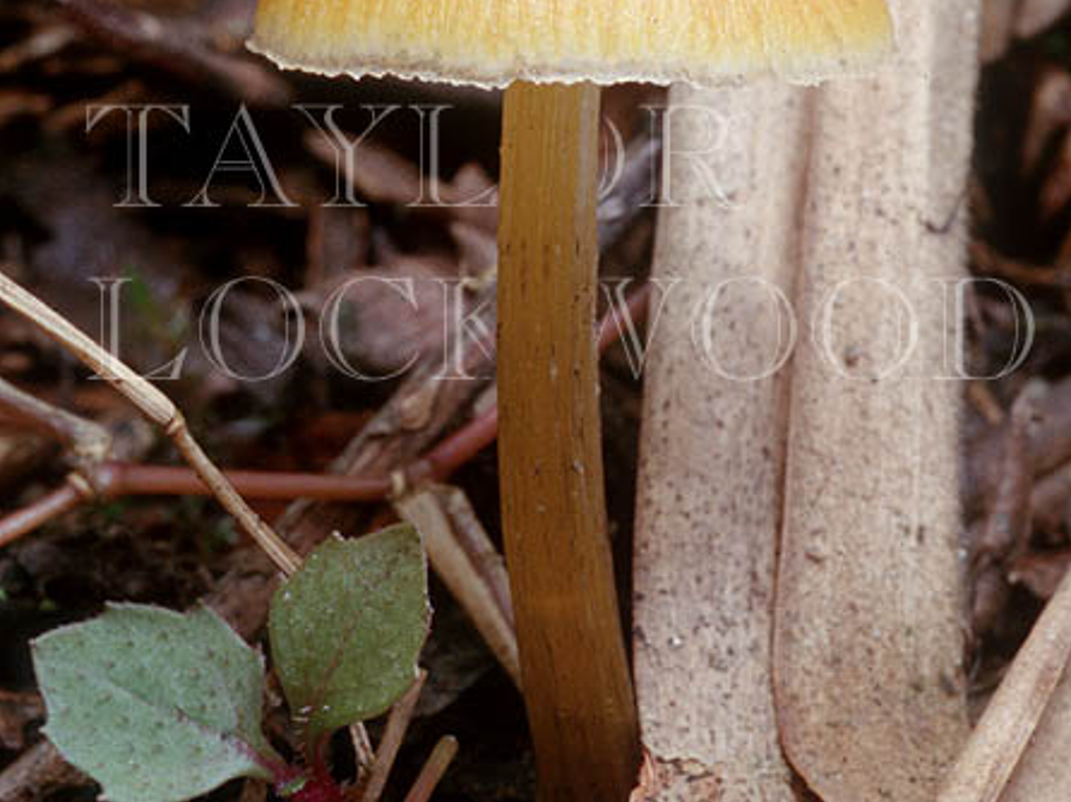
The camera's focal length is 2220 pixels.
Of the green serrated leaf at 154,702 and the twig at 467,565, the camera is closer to the green serrated leaf.
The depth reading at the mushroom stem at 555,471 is 4.7 inches.
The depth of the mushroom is 4.0 inches.
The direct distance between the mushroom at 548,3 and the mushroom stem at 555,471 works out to 1.1 inches.
